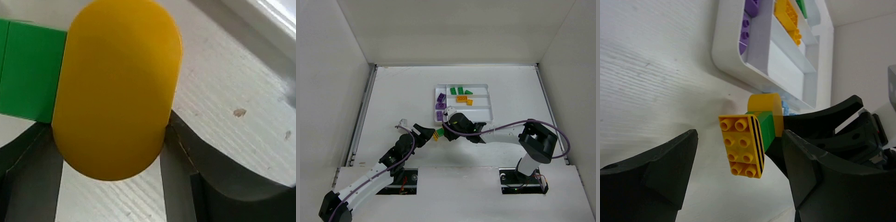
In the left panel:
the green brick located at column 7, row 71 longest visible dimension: 3 cm
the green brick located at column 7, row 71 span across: 2 cm
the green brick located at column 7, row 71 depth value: 12 cm
